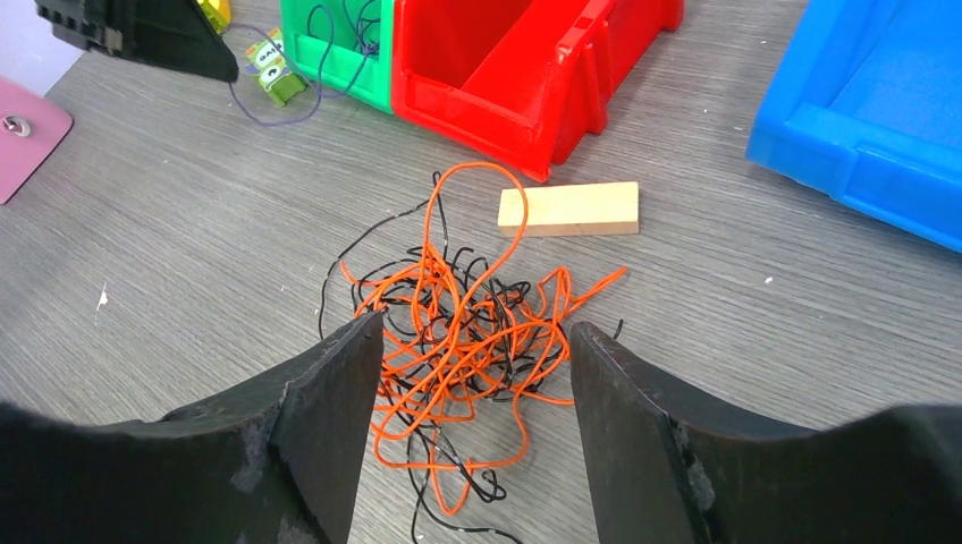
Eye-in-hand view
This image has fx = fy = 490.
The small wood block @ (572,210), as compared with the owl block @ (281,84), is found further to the right in the image.
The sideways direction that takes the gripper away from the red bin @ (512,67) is left.
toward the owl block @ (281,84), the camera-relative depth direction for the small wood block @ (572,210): farther
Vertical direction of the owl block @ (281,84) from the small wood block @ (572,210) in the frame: up
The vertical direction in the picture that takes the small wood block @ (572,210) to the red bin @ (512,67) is up.
